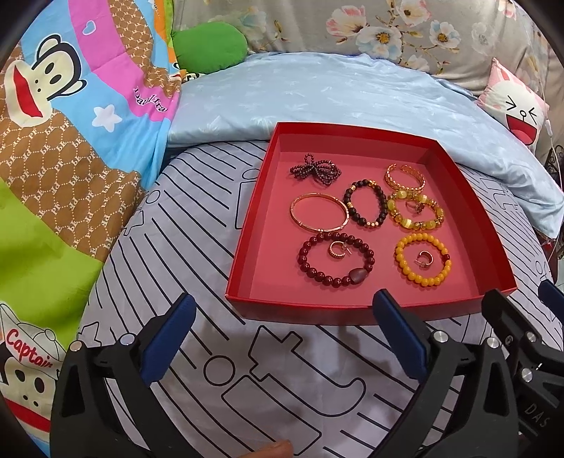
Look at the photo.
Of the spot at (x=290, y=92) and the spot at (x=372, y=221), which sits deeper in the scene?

the spot at (x=290, y=92)

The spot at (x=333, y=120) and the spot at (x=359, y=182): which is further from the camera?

the spot at (x=333, y=120)

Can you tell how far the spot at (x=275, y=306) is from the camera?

4.8 inches

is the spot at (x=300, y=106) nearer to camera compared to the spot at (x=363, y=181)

no

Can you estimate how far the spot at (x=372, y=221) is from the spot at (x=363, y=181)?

2.4 inches

